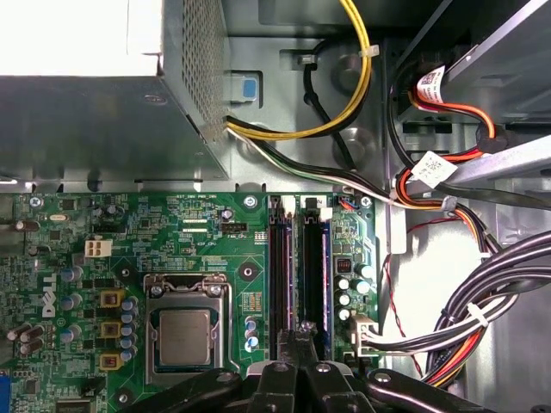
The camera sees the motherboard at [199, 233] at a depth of 21.2 centimetres.
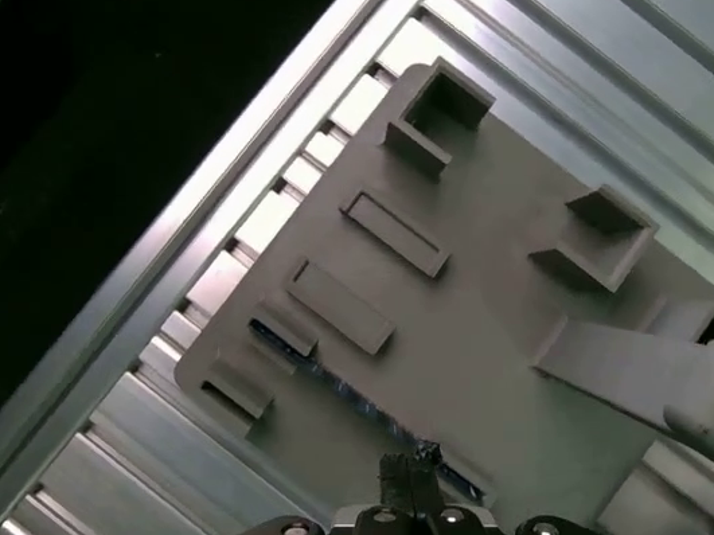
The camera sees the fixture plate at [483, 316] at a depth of 26.9 centimetres.
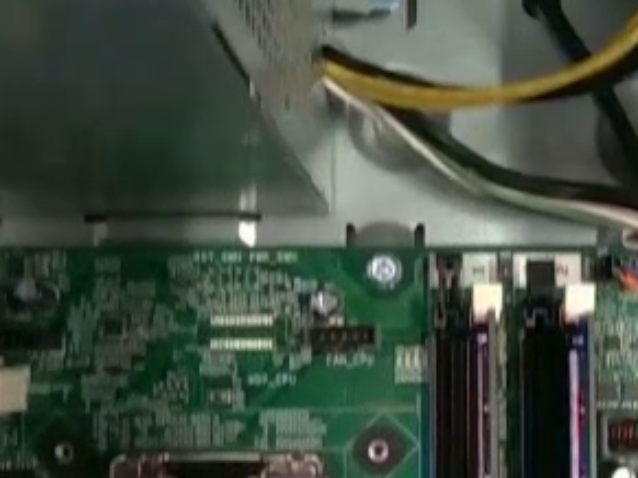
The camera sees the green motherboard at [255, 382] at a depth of 21.2 centimetres.
